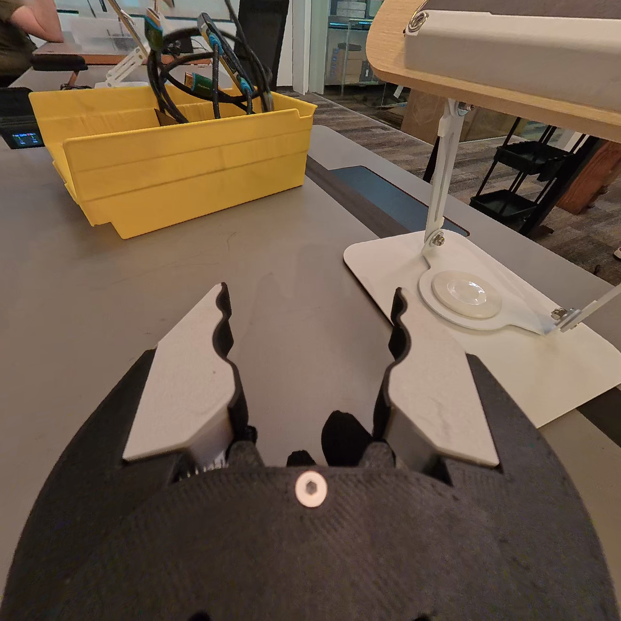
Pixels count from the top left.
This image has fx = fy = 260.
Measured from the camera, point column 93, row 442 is 6.1 centimetres away.
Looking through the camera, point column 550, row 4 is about 13.1 centimetres away.
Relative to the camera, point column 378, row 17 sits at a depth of 20.4 centimetres.
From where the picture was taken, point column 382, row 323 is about 23.2 centimetres away.
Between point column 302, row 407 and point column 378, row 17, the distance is 30.3 centimetres.
